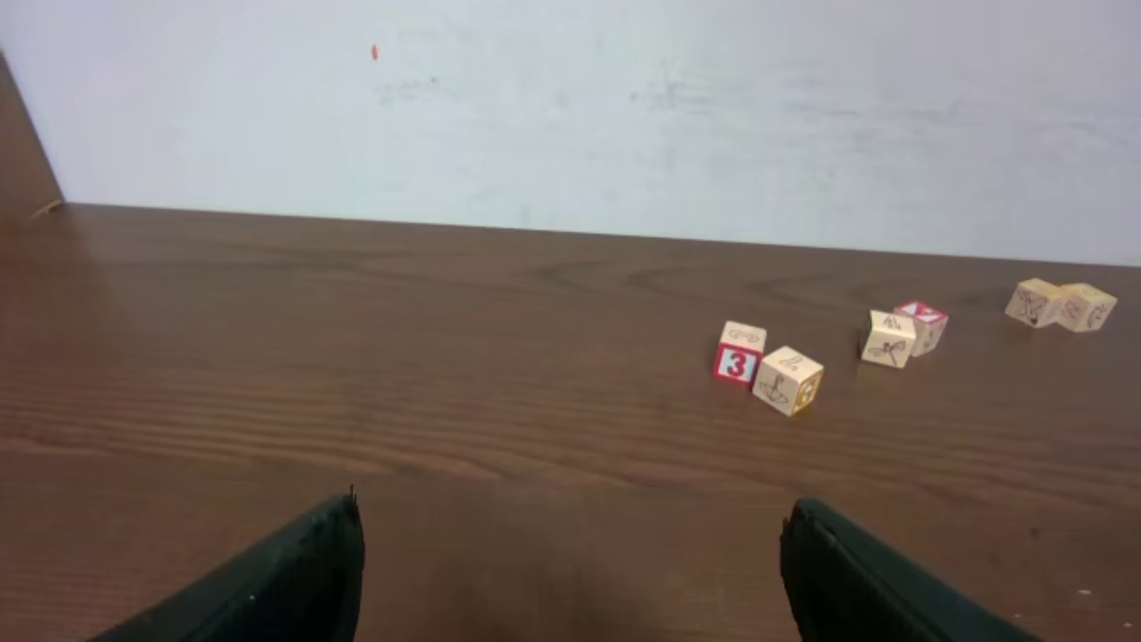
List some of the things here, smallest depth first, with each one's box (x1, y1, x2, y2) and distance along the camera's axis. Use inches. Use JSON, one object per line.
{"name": "wooden letter block", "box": [752, 348, 824, 416], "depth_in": 14.6}
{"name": "wooden letter block", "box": [715, 321, 767, 385], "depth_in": 15.5}
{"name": "wooden letter block", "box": [861, 310, 916, 369], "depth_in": 16.5}
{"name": "wooden letter block", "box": [895, 301, 948, 357], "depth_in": 17.0}
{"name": "wooden letter block", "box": [1057, 284, 1118, 332], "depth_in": 18.9}
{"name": "wooden letter block", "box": [1006, 278, 1064, 328], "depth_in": 19.1}

